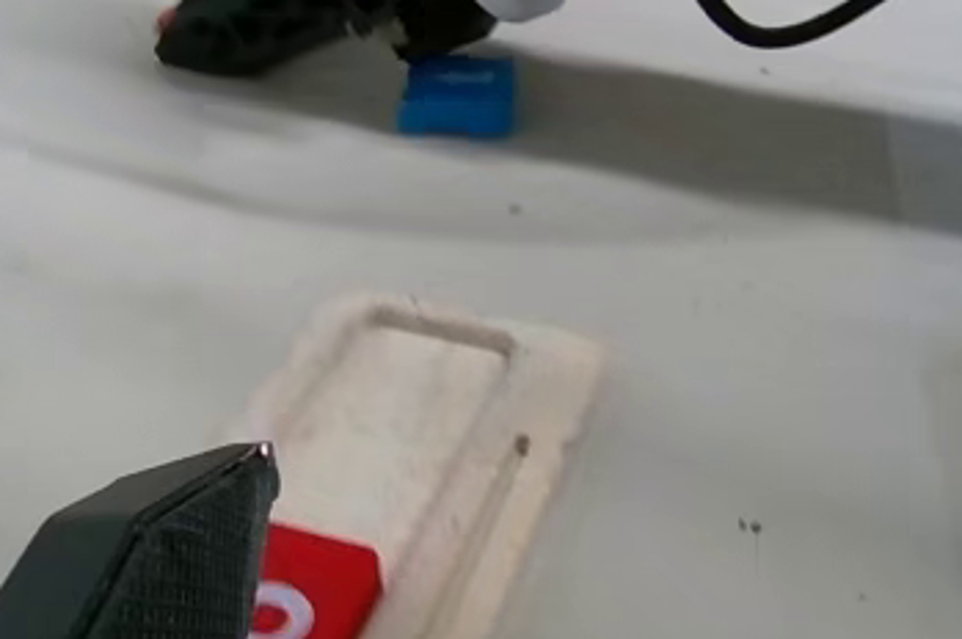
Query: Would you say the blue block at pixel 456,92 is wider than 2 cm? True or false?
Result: true
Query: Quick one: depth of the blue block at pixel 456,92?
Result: 292 mm
